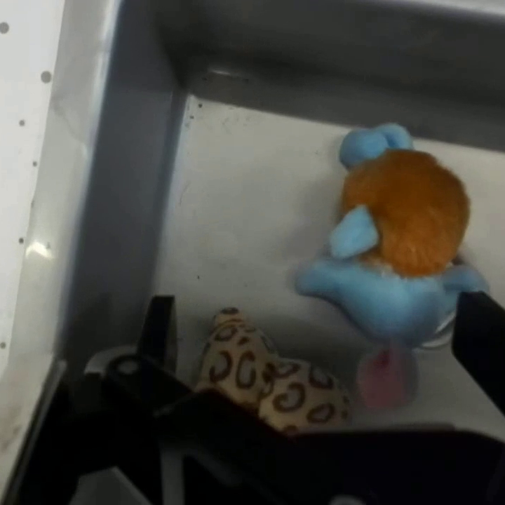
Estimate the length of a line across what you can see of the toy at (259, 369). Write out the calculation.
Real size ≈ 5.7 cm
Endpoints: (206, 344), (350, 414)
Apparent size = √((350 − 206)² + (414 − 344)²) = 160 px
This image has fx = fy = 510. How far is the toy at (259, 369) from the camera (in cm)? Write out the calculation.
Distance from the camera = focal length × real size ÷ apparent size = 510 × 5.7 ÷ 160 = 18.2 cm
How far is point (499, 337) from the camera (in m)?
0.13
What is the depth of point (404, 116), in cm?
19.6
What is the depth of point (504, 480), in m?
0.07
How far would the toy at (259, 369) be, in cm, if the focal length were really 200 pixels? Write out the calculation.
Distance from the camera = focal length × real size ÷ apparent size = 200 × 5.7 ÷ 160 = 7.1 cm
